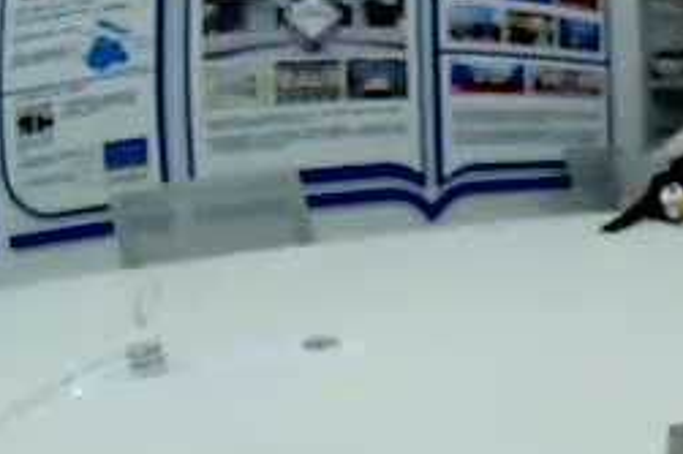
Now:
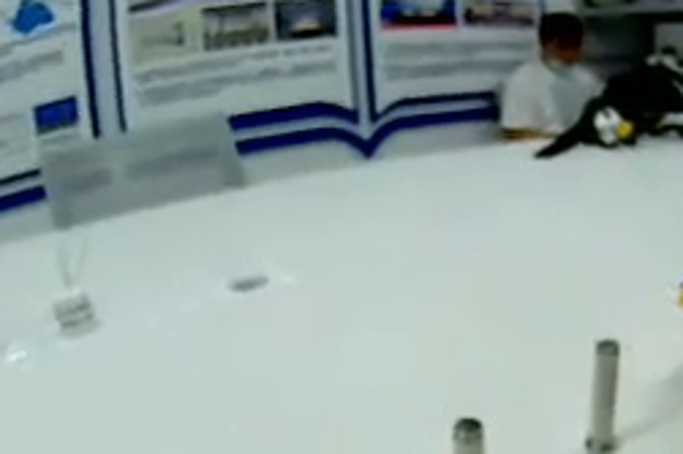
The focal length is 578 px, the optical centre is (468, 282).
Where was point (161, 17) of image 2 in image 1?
[235, 67]
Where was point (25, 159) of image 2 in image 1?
[93, 193]
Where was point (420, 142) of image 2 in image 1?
[487, 208]
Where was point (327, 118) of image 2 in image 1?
[396, 179]
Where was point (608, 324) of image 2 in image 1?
[675, 405]
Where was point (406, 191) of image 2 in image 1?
[476, 260]
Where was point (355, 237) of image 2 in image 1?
[425, 304]
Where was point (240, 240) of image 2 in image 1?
[311, 297]
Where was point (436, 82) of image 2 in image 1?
[504, 149]
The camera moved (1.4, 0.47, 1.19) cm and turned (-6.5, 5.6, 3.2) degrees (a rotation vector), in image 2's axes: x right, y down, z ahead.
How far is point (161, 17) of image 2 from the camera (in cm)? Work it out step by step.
In image 1: (235, 67)
Lens distortion: too large to triangulate
Depth by eye ≈ 174.0 cm
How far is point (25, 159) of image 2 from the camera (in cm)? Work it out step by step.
In image 1: (93, 193)
Lens distortion: too large to triangulate
Depth by eye ≈ 160.0 cm
